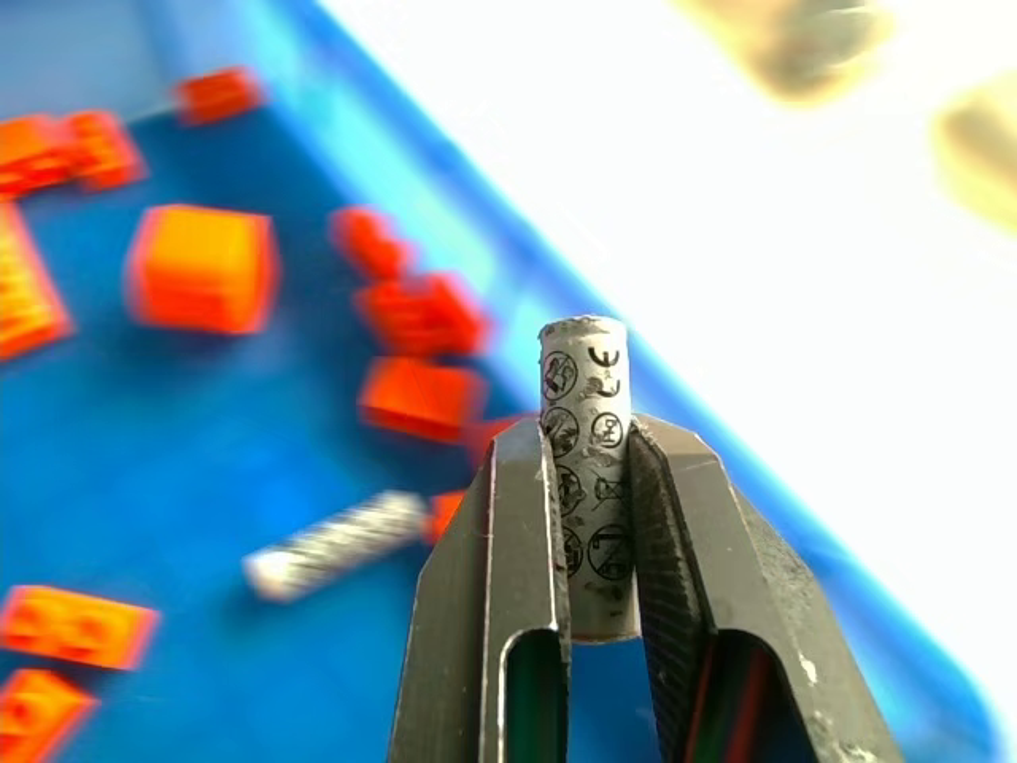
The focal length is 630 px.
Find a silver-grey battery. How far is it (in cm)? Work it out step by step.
Position in the image: (583, 350)
Endpoints: (583, 316), (593, 642)
Size in pixels = √((593 − 583)² + (642 − 316)²) = 326 px
Real size ≈ 4.7 cm
Depth = focal length × real size ÷ size in pixels = 630 × 4.7 ÷ 326 = 9.1 cm
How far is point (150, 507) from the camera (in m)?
0.18
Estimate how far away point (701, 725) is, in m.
0.06
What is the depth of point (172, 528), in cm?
17.4
